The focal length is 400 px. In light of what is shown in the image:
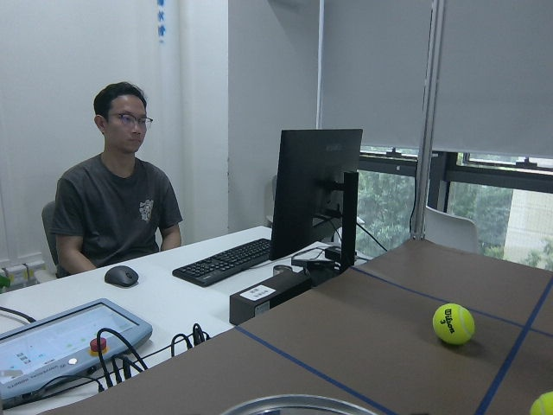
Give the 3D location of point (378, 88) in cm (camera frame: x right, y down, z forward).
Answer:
(66.1, -77.9, 259.3)

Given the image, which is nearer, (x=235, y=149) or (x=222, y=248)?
(x=222, y=248)

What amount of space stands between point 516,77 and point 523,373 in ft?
6.407

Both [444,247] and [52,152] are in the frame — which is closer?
[444,247]

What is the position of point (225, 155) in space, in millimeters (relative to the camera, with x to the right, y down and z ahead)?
(-292, -306, 2273)

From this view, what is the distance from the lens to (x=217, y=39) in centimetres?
216.9

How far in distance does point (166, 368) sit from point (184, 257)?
0.772 meters

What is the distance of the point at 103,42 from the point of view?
7.113ft

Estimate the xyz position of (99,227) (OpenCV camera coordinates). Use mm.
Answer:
(-660, 70, 1497)

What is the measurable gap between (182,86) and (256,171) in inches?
26.15

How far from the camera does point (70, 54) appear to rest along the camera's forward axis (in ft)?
6.751

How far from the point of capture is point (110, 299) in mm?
1038

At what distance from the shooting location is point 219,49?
217.6 centimetres

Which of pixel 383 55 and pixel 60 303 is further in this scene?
pixel 383 55

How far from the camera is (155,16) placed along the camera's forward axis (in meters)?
2.354

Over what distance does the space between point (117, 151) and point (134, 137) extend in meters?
0.094

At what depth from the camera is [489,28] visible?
2.126m

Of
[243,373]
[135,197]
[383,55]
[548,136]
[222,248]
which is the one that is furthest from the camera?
[383,55]

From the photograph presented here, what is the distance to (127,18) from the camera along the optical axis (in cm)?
224.5

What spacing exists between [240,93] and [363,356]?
1.872m

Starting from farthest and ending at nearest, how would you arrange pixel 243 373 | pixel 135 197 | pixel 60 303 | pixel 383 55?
pixel 383 55 > pixel 135 197 > pixel 60 303 > pixel 243 373

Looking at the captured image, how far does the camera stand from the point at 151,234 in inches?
64.54

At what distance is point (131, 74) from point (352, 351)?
84.89 inches
